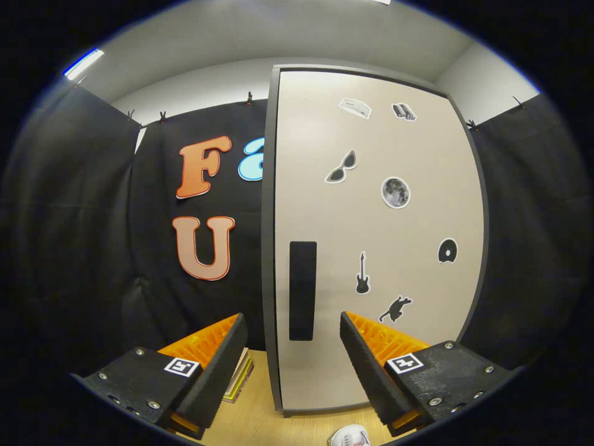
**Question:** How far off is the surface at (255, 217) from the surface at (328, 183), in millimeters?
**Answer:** About 545 mm.

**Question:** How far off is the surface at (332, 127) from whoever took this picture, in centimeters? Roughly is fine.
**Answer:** 25 cm from the camera.

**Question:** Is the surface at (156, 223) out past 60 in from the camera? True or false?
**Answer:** False

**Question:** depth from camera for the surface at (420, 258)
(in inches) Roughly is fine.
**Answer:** Roughly 9 in from the viewpoint.

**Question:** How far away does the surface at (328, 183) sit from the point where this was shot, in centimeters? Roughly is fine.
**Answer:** That's 24 cm.

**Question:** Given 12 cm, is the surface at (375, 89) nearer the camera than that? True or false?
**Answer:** False

